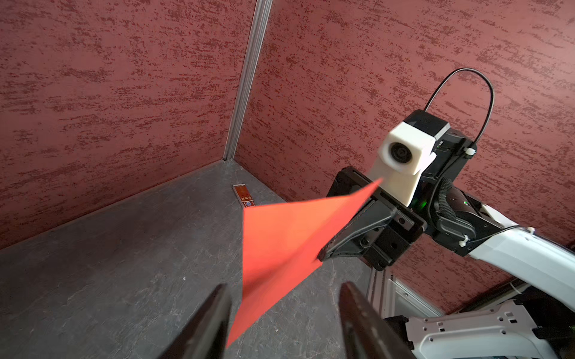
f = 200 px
sideways offset of the square paper located at 279,236 from fingertips: Left: 0.003m
EE vertical move in image to aim at the square paper located at 279,236: Up
end effector to the square paper located at 279,236 axial: 0.014m
